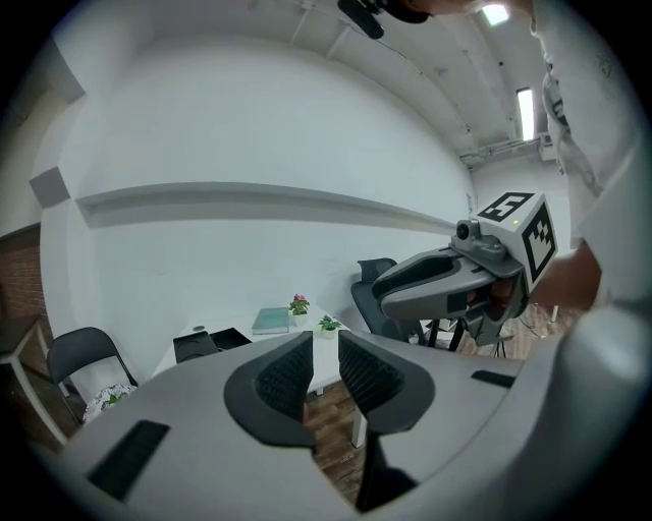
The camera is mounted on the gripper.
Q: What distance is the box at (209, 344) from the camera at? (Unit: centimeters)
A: 40.6 cm
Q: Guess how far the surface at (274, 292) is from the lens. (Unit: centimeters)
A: 87.5 cm
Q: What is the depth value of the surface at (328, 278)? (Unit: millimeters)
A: 1045 mm
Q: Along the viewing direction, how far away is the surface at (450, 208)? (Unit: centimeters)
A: 182.2 cm
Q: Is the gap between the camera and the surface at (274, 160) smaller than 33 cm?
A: no
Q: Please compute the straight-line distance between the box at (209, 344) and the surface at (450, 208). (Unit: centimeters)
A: 282.1 cm
